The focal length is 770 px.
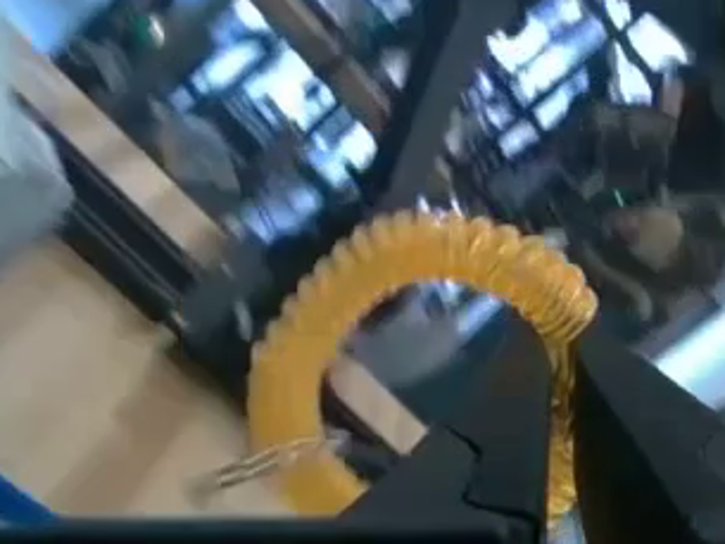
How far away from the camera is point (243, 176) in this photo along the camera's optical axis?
251.2cm

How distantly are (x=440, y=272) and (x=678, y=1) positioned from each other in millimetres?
428

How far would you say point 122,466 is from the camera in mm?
481

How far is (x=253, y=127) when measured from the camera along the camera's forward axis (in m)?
2.509

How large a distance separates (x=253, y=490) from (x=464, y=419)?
50.0 cm

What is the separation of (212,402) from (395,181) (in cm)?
20.6

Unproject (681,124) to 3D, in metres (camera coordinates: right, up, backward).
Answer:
(0.145, 0.067, -0.331)

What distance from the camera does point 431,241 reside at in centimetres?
10.6

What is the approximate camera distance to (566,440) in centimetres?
9.2

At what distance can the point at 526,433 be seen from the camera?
0.072 metres

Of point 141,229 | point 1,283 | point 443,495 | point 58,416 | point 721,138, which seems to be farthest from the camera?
point 141,229

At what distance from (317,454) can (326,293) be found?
0.024 m

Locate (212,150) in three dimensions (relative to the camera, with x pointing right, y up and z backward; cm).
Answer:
(-45.0, 37.7, -246.2)

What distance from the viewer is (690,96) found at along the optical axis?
1.067 feet

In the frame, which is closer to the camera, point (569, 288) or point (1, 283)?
point (569, 288)

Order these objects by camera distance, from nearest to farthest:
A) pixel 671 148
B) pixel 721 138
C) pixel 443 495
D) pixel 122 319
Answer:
pixel 443 495 → pixel 721 138 → pixel 671 148 → pixel 122 319

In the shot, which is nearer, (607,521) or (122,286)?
(607,521)

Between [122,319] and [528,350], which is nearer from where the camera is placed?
[528,350]

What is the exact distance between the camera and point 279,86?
249.5 cm

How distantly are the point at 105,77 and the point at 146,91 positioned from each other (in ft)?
0.748

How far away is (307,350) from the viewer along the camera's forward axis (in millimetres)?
115

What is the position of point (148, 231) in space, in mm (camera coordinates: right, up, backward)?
(-164, 33, -640)

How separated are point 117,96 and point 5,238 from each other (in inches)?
72.47
